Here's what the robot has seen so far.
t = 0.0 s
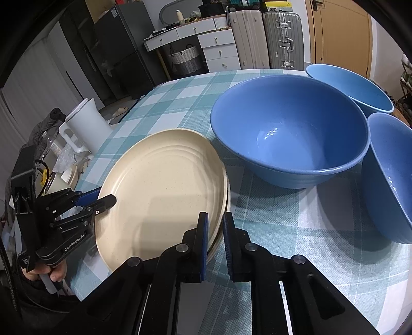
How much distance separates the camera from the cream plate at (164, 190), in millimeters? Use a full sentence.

The cream plate at (164, 190) is at a depth of 205 mm.

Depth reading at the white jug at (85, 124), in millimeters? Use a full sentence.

The white jug at (85, 124) appears at a camera distance of 437 mm.

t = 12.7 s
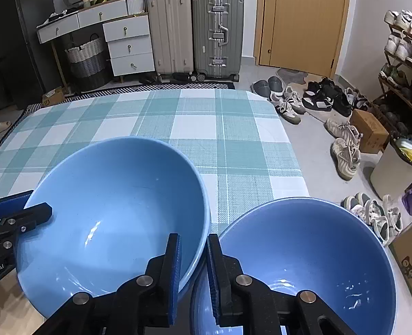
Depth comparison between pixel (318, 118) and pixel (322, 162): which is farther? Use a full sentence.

Of pixel (318, 118) and pixel (322, 162), the more remote from the camera is pixel (318, 118).

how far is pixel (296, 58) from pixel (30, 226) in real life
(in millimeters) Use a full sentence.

A straight line from pixel (30, 226) to pixel (296, 58) would be 2328 mm long.

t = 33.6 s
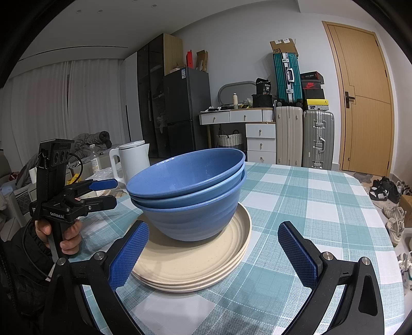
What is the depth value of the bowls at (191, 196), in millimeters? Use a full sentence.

The bowls at (191, 196) appear at a camera distance of 146 mm.

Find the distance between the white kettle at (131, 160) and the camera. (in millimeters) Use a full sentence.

The white kettle at (131, 160) sits 645 mm from the camera.

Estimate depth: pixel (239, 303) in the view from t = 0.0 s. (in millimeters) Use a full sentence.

Relative to the camera, pixel (239, 303) in the view from t = 0.0 s sits at a depth of 118 mm.

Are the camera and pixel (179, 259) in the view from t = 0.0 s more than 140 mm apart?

No.

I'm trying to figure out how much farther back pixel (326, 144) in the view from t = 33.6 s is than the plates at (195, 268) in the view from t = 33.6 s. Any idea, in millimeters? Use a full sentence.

The depth gap between the plates at (195, 268) in the view from t = 33.6 s and the farther pixel (326, 144) in the view from t = 33.6 s is 1095 mm.

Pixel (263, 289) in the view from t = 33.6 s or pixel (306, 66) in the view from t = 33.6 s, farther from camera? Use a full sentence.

Looking at pixel (263, 289) in the view from t = 33.6 s and pixel (306, 66) in the view from t = 33.6 s, the one further back is pixel (306, 66) in the view from t = 33.6 s.

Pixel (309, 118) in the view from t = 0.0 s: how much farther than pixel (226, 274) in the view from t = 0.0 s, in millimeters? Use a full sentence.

Pixel (309, 118) in the view from t = 0.0 s is more remote from the camera than pixel (226, 274) in the view from t = 0.0 s by 38 mm.

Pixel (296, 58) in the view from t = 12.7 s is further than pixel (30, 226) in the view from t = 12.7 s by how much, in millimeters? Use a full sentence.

Seen from the camera, pixel (296, 58) in the view from t = 12.7 s lies further off than pixel (30, 226) in the view from t = 12.7 s by about 1677 mm.

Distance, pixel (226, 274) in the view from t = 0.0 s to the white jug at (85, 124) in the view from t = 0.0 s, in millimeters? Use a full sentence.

The white jug at (85, 124) in the view from t = 0.0 s lies at a distance from pixel (226, 274) in the view from t = 0.0 s of about 670 mm.

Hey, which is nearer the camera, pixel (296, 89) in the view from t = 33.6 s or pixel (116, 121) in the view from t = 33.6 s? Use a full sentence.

Out of pixel (296, 89) in the view from t = 33.6 s and pixel (116, 121) in the view from t = 33.6 s, closest to the camera is pixel (296, 89) in the view from t = 33.6 s.

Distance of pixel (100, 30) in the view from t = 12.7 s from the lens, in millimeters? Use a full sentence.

The image puts pixel (100, 30) in the view from t = 12.7 s at a depth of 1298 mm.

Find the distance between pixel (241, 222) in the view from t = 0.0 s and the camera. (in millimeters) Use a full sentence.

Seen from the camera, pixel (241, 222) in the view from t = 0.0 s lies at a depth of 169 mm.

